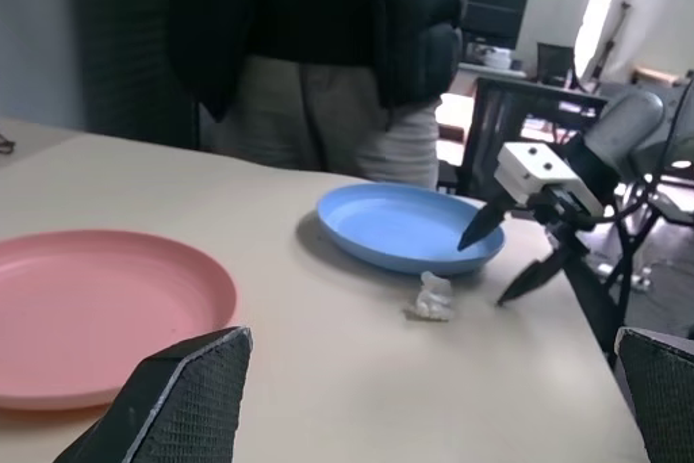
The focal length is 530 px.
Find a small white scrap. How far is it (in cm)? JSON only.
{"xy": [432, 306], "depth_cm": 42.8}
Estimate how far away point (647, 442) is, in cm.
9.2
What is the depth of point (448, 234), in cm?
57.1
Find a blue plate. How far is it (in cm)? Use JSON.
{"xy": [399, 228], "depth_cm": 56.2}
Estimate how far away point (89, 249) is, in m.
0.403
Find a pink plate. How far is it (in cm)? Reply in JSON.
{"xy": [58, 313], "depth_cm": 34.4}
